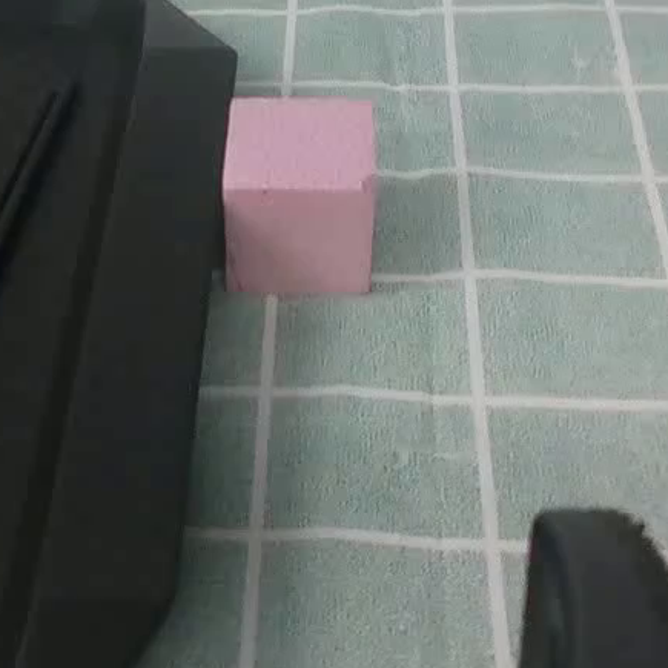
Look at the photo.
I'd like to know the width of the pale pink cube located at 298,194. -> roughly 34 mm
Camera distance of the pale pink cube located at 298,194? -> roughly 312 mm
